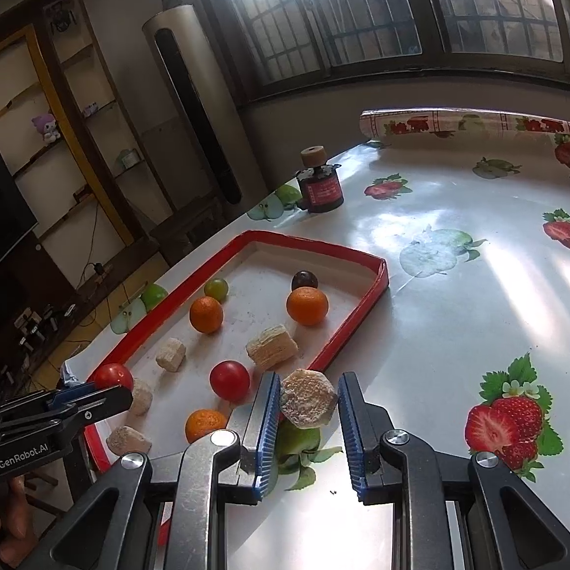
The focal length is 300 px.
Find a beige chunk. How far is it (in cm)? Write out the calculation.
Position in the image: (308, 397)
Edge pixels: (305, 428), (311, 370)
Apparent span = √((311 − 305)² + (428 − 370)²) = 58 px
Real span ≈ 2.4 cm
Distance = focal length × real span / apparent span = 300 × 2.4 / 58 = 12.4 cm
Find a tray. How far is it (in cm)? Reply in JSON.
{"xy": [259, 264], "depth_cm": 36.6}
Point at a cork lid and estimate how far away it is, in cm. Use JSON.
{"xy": [313, 156], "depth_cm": 37.3}
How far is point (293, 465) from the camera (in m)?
0.186
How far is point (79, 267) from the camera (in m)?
1.658
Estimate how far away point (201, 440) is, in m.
0.078
